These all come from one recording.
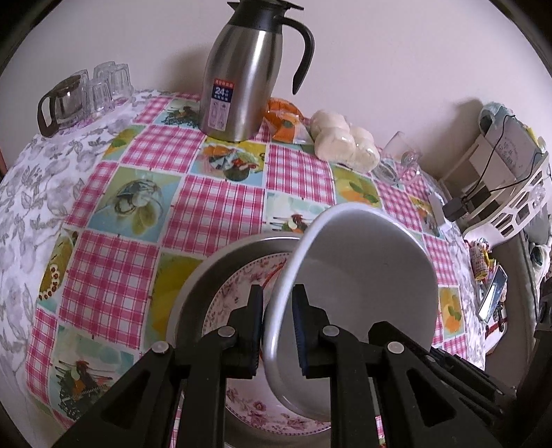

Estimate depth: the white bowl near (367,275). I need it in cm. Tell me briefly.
It's 14.2 cm away.
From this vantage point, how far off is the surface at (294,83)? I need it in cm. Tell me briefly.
29.3 cm, roughly.
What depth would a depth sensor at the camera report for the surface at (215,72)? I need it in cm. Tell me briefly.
Roughly 26.6 cm.
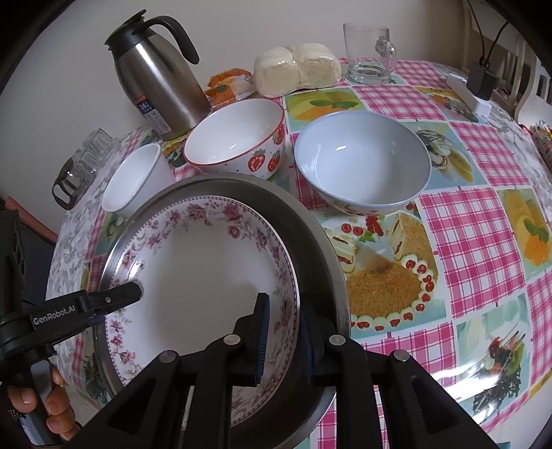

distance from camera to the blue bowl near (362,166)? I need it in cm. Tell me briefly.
18.6 cm from the camera.
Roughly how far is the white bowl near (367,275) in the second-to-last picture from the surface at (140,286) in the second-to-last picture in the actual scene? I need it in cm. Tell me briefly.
They're about 22.7 cm apart.
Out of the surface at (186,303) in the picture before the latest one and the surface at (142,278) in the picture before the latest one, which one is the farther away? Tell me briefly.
Farther: the surface at (142,278) in the picture before the latest one
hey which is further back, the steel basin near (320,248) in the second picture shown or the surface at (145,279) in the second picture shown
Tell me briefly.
The surface at (145,279) in the second picture shown, it's more distant.
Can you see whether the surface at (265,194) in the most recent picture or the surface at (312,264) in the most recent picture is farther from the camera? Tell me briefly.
It would be the surface at (265,194) in the most recent picture.
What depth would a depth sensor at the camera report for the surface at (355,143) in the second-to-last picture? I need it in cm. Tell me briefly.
About 38.9 cm from the camera.
